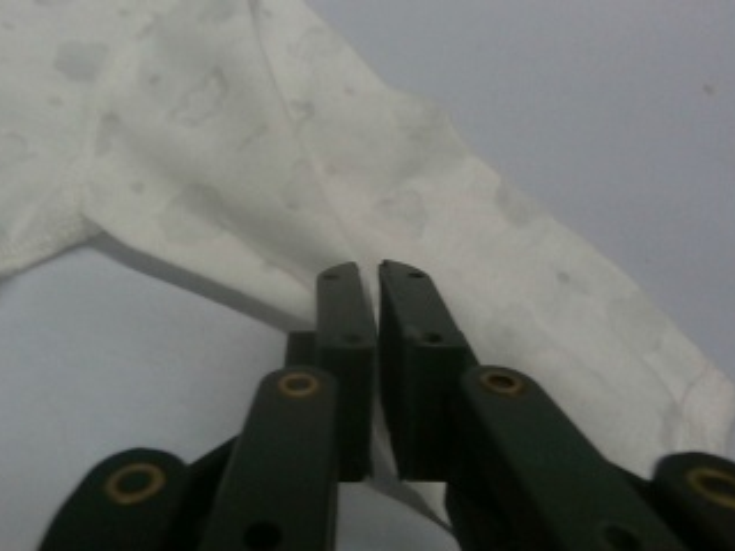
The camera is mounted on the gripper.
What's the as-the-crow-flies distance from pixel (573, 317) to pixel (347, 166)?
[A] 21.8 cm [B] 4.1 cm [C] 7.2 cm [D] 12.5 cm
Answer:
[C]
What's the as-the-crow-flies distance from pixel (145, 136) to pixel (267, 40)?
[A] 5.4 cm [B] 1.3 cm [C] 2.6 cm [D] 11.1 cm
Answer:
[A]
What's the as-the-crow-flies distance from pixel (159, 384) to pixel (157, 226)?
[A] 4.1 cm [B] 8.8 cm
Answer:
[A]
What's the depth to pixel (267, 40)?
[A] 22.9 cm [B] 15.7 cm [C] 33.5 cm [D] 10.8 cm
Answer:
[B]
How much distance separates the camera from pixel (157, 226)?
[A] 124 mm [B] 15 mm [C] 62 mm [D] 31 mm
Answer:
[A]
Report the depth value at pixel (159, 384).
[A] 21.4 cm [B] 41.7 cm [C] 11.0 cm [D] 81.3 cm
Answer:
[C]
